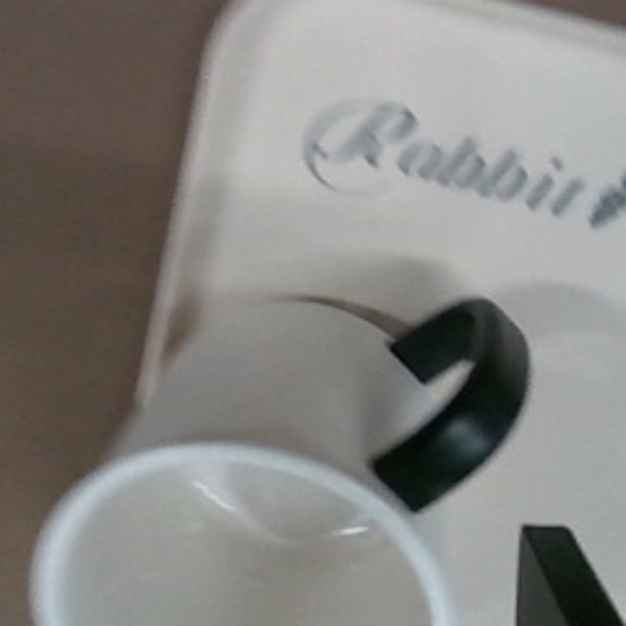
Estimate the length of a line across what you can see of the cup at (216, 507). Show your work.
Physical span: about 7.7 cm
Endpoints: (90, 475), (441, 565)
Span in pixels = sqrt((441 - 90)^2 + (565 - 475)^2) = 362 px
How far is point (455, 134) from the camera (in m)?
0.267
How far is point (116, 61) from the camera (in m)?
0.282
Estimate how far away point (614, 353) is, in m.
0.279
